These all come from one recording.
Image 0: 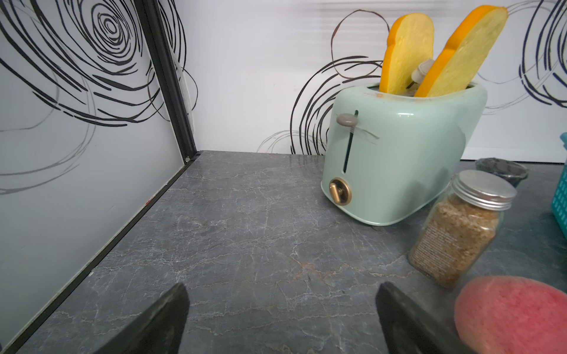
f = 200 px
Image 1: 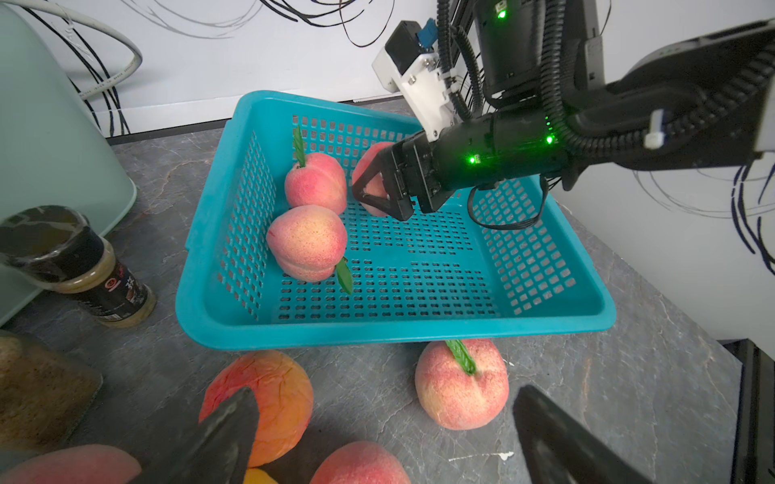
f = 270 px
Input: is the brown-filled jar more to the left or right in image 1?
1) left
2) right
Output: 1
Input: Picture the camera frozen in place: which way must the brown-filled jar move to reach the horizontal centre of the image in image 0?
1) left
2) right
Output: 1
